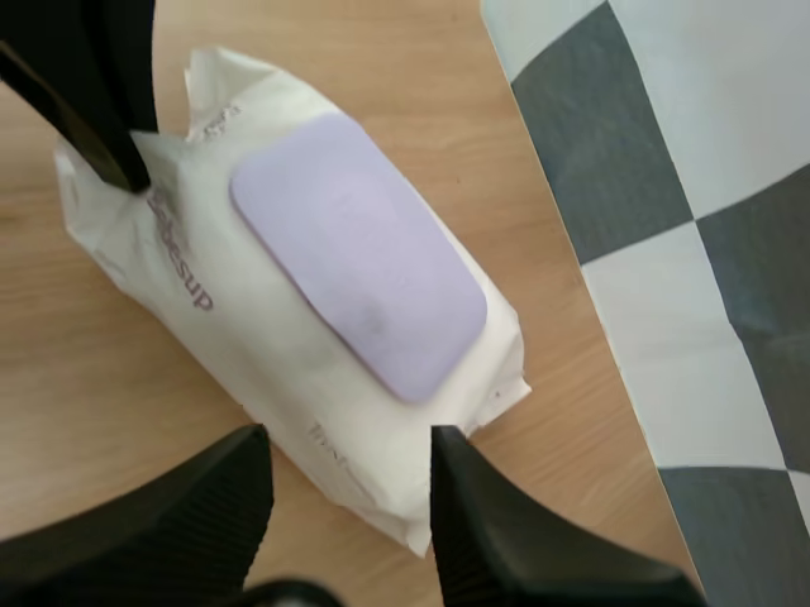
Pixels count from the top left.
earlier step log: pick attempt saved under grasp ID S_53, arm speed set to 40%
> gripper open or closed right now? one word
Open
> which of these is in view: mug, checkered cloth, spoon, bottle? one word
Cloth
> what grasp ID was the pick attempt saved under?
The pick attempt was saved under grasp ID S_53.
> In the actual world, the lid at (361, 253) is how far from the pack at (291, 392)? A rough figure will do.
59 mm.
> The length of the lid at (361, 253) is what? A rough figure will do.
112 mm.
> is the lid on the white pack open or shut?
The lid is shut.
